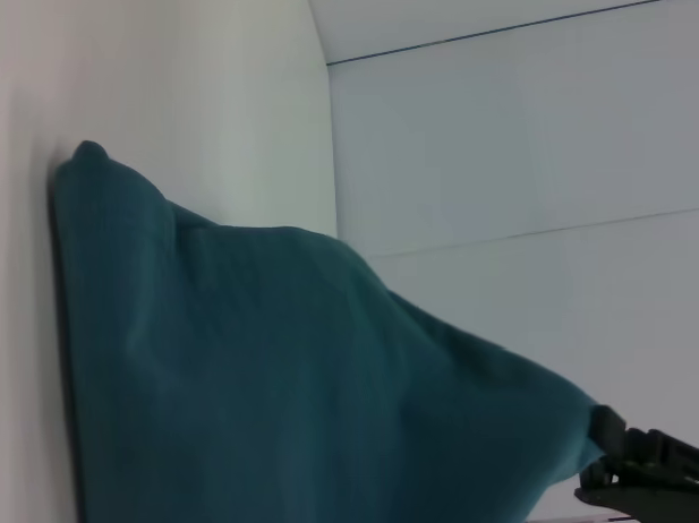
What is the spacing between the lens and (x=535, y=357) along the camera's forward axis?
0.870 m

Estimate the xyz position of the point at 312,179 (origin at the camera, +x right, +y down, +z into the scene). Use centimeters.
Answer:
(-4.7, -10.3, 86.5)

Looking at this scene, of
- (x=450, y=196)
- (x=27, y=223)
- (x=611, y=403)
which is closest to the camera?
(x=27, y=223)

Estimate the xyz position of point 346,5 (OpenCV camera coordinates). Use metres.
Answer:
(-0.005, -0.388, 1.048)

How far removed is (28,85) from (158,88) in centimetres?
13.3

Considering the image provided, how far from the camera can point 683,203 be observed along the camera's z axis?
36.41 inches

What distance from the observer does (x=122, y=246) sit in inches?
10.12

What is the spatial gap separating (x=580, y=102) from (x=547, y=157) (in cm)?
10.5

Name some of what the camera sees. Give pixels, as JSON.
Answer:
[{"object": "raised shirt", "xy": [266, 373]}]

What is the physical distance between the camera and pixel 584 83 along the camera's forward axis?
1.037 m

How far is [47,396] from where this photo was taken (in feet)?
0.804

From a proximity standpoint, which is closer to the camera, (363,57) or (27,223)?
(27,223)

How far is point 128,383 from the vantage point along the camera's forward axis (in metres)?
0.246

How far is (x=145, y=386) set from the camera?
0.247 metres

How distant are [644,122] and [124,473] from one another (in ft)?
3.060

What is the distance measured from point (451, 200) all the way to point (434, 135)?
12.1cm

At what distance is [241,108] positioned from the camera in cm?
56.6

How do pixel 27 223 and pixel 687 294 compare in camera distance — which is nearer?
pixel 27 223
